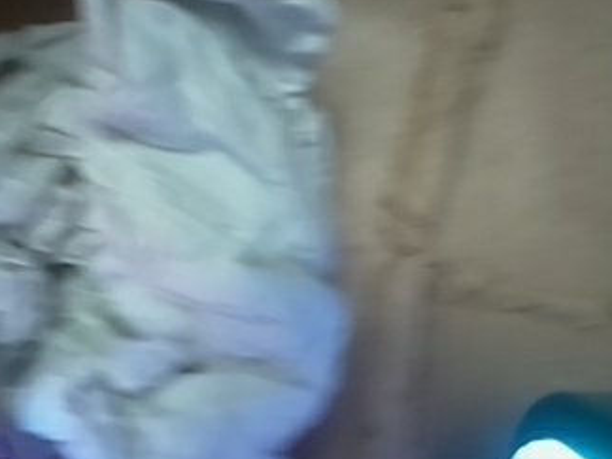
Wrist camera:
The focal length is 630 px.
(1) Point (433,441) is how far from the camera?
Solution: 0.078 m
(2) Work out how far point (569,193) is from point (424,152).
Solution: 0.018 m
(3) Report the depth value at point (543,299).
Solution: 0.079 m
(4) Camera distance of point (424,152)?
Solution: 0.080 m
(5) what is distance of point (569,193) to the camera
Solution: 0.079 m
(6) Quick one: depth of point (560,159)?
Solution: 0.080 m
